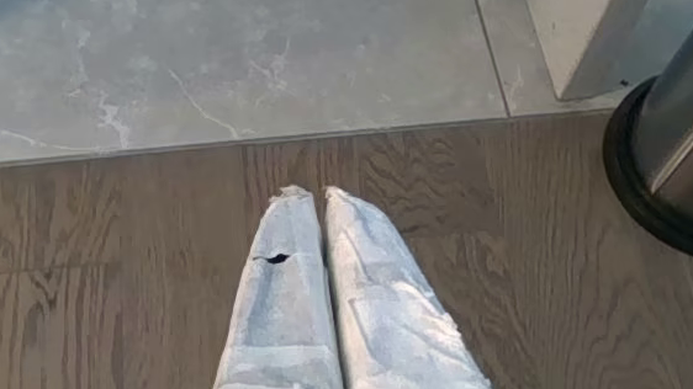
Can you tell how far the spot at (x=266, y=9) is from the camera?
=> 38.3 in
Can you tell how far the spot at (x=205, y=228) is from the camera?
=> 32.0 in
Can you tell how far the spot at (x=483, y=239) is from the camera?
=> 32.9 in
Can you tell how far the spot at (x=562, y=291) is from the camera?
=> 32.0 in
